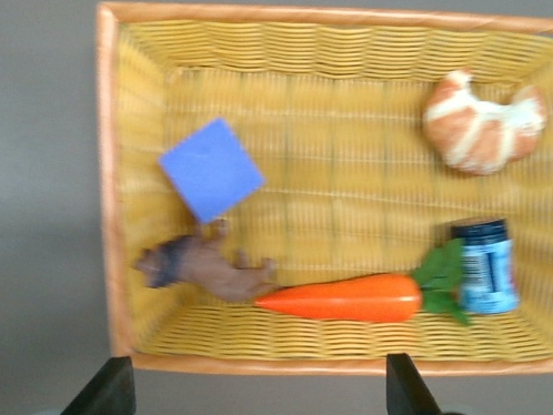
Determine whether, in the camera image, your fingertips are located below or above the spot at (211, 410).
Above

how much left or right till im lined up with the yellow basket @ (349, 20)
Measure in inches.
2.3 inches to the right

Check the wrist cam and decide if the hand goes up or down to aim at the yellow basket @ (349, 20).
Up

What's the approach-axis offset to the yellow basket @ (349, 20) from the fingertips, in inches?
7.2 inches

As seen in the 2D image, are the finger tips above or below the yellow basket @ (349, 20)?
Below

